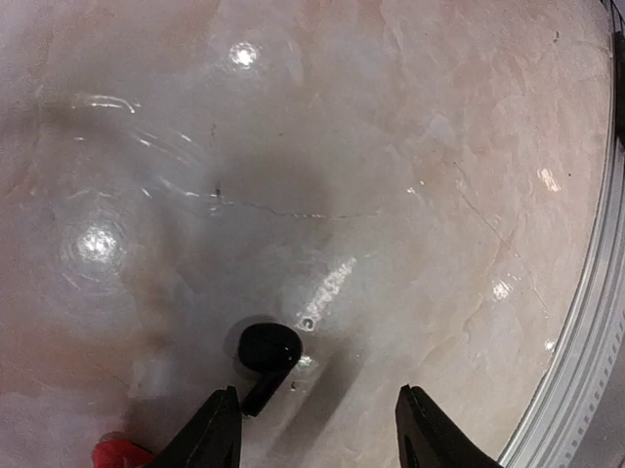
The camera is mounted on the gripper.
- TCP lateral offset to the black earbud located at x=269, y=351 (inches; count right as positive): -0.6
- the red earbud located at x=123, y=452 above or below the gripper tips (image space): below
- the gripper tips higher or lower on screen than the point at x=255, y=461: higher
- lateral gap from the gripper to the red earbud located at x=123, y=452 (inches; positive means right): -2.2
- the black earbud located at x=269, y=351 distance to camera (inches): 4.0
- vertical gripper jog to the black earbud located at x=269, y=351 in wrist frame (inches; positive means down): -0.4
